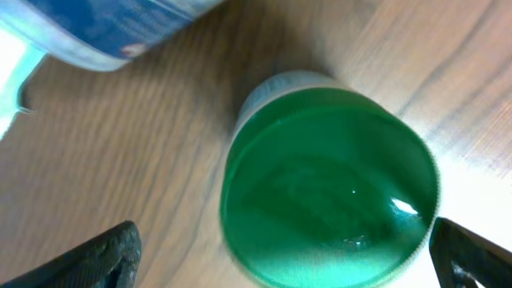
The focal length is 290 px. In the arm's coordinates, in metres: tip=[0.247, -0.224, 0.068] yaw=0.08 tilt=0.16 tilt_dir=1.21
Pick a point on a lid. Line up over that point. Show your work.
Lid: at (328, 191)
Going straight down, the gripper lands at: (279, 246)
Offset right in the image ≈ 0.013 m
Offset up in the image ≈ 0.023 m
Image right, in the arm's axes = (cos(yaw), sin(yaw)) = (cos(0.08), sin(0.08)) = (0.997, 0.080)
Image up, in the arm's axes = (-sin(yaw), cos(yaw)) = (-0.080, 0.997)
Move = offset right · image right + offset up · image up = 0.013 · (0.997, 0.080) + 0.023 · (-0.080, 0.997) = (0.011, 0.024) m
Target = tip + move = (0.247, -0.224) + (0.011, 0.024) = (0.258, -0.200) m
Distance to move = √(0.011² + 0.024²) = 0.026 m
Lined up to begin with (within 0.02 m)? 0.026 ≥ 0.02, so no
